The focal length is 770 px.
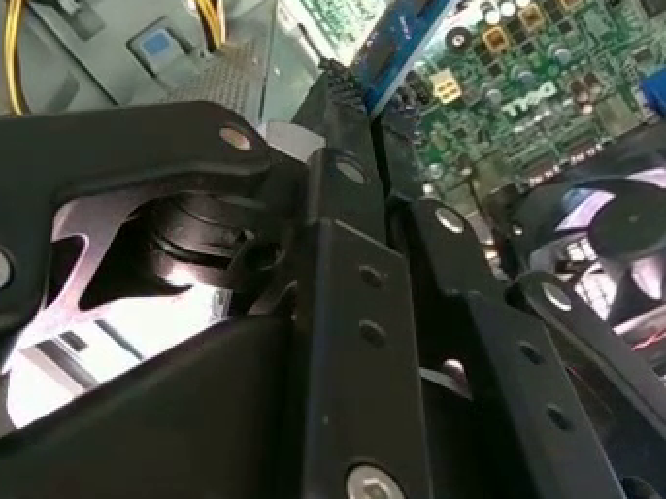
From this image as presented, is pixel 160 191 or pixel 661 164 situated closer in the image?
pixel 160 191

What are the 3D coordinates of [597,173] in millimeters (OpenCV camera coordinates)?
(111, -32, 328)

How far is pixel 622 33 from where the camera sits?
349 millimetres

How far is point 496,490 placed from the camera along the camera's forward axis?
0.265ft

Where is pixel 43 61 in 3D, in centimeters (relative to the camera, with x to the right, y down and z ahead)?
(-13.3, -8.6, 34.0)

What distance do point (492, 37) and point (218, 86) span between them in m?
0.128

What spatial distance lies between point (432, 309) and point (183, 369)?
0.039 metres

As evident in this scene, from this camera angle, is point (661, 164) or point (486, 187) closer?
point (661, 164)

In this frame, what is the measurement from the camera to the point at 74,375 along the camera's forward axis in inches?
10.10

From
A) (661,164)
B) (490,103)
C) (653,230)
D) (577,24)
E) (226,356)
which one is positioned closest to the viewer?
(226,356)

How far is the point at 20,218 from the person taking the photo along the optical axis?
8.0 centimetres

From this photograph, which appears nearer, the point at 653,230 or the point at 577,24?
the point at 653,230

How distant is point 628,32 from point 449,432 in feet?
1.025

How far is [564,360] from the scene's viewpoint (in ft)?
0.354

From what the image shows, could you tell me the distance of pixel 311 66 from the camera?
1.168ft

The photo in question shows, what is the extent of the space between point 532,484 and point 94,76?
337mm

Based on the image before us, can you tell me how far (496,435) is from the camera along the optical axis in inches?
3.32

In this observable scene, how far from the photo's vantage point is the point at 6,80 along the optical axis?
0.301 metres

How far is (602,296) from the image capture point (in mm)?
290

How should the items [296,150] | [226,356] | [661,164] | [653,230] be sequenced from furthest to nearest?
[661,164] > [653,230] > [296,150] > [226,356]

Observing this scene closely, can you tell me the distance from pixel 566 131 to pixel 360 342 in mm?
322

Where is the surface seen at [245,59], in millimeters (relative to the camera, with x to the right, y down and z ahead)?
(-35, -76, 303)
